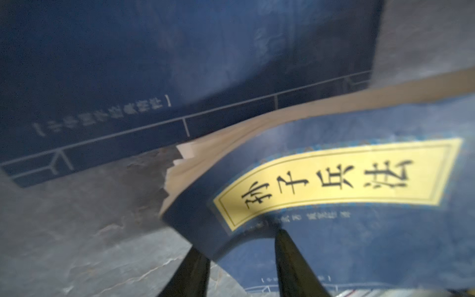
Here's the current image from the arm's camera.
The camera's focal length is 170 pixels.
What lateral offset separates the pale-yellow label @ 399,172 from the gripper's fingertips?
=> Roughly 0.05 m to the right for the pale-yellow label @ 399,172.
